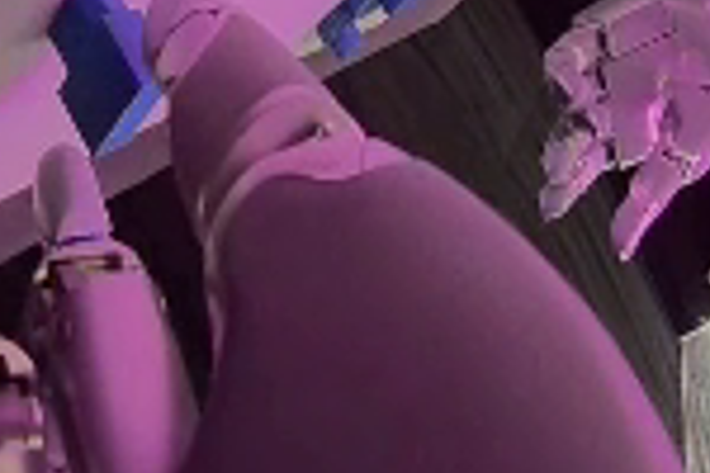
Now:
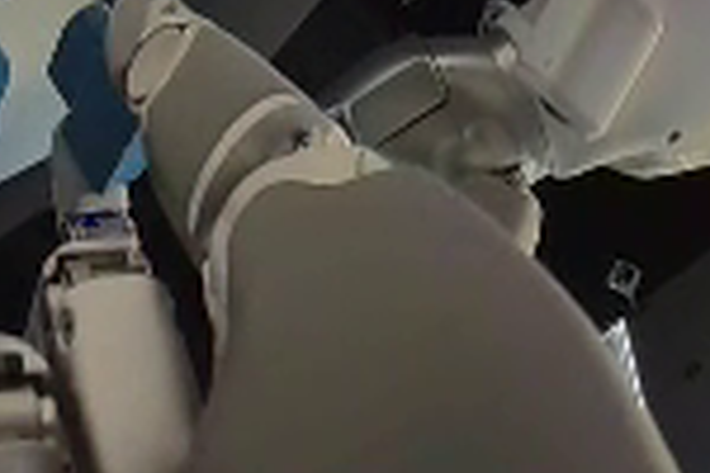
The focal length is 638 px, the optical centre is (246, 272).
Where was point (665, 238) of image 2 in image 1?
out of view
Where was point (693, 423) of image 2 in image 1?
out of view
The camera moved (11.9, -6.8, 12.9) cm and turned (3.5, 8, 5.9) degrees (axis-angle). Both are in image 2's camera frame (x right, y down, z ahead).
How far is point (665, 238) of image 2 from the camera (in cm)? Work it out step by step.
Same point in image 1: out of view, so can't triangulate
Estimated depth ~ 258.8 cm
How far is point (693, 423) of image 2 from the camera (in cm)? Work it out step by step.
Same point in image 1: out of view, so can't triangulate
Estimated depth ~ 192.9 cm
